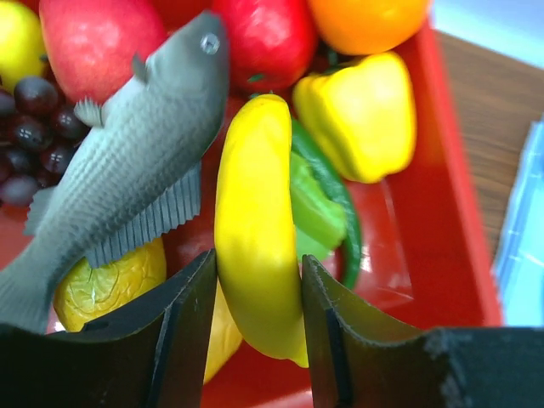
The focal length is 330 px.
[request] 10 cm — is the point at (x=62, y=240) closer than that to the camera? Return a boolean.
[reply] false
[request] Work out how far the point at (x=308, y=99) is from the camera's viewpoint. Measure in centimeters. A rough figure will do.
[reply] 23 cm, roughly.
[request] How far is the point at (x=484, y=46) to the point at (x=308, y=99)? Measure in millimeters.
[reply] I get 214 mm.
